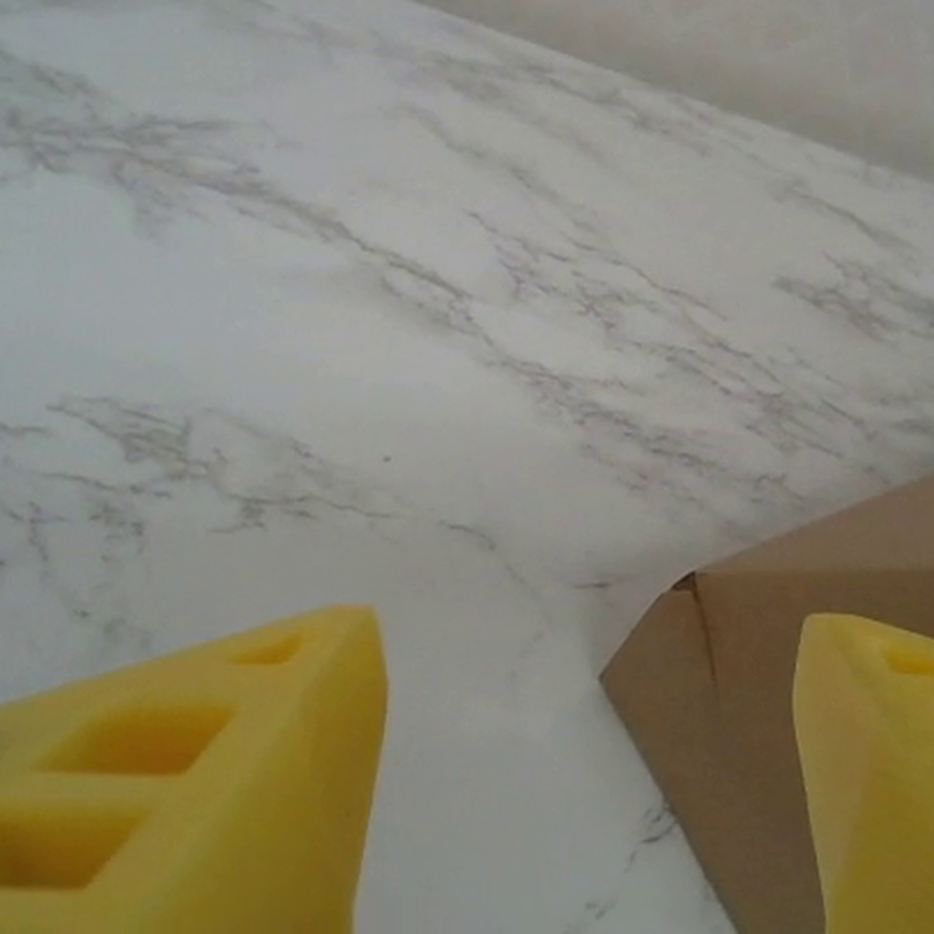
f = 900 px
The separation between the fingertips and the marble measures 25.4 centimeters.
